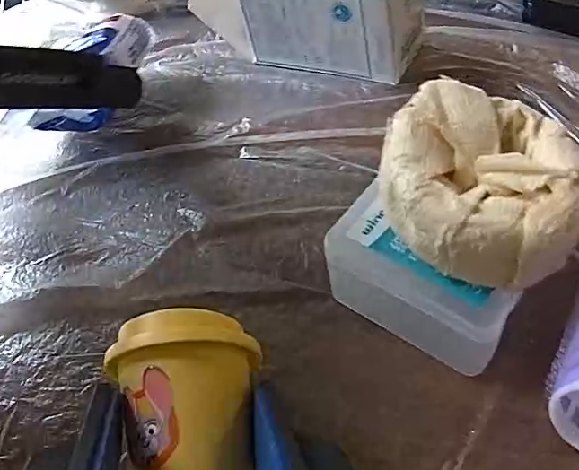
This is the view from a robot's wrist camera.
* **the yellow cup at (183, 422) / the point at (531, 219) distance (cm):** 9.0
* **sensor-to-yellow cup at (183, 422) distance (cm):** 10.9
* **the point at (537, 211) z distance from camera (cm):** 12.1
* **camera range to the point at (311, 447) (cm):** 9.6
* **the point at (248, 364) observed depth (cm):** 12.2
* **the point at (146, 324) vs the point at (109, 453) nearer:** point at (109, 453)
* **the point at (325, 68) range from camera (cm):** 25.3
